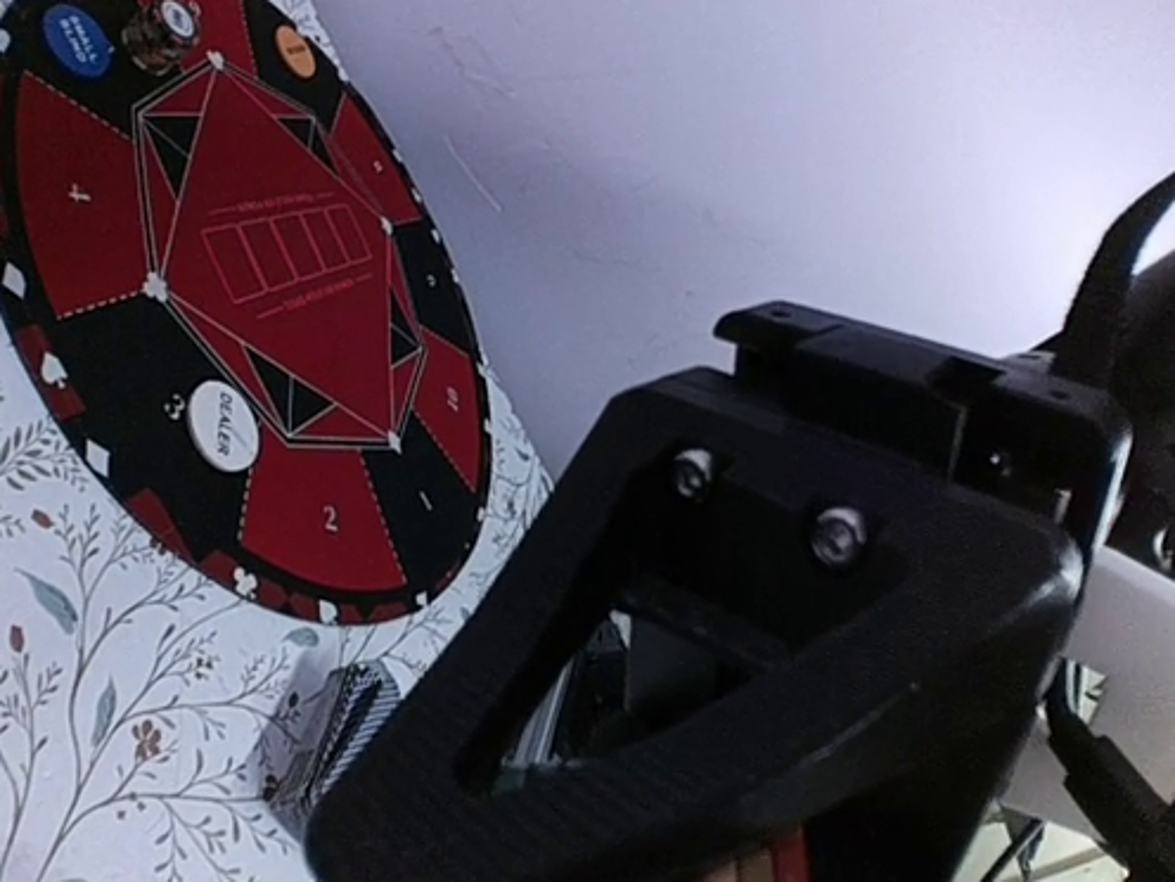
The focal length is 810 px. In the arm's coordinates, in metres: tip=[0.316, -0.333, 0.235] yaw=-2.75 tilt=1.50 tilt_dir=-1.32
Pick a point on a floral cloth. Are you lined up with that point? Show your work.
Floral cloth: at (79, 719)
Where the gripper would land if it went straight down: (603, 833)
Error right in the picture ≈ 0.028 m (measured in the arm's xy plane; from this camera angle, the point appears left of the landing spot)
Error up in the picture ≈ 0.089 m
Picture right, in the arm's axes = (cos(yaw), sin(yaw)) = (cos(-2.75), sin(-2.75)) = (-0.924, -0.382)
Picture up, in the arm's axes = (-sin(yaw), cos(yaw)) = (0.382, -0.924)
Move = error right × picture right + error up × picture up = 0.028 × (-0.924, -0.382) + 0.089 × (0.382, -0.924) = (0.008, -0.093) m
Goal = tip + move = (0.316, -0.333) + (0.008, -0.093) = (0.324, -0.426) m
Distance to move = √(0.008² + (-0.093)²) = 0.093 m
Lined up (within 0.02 m)? 0.093 ≥ 0.02, so no
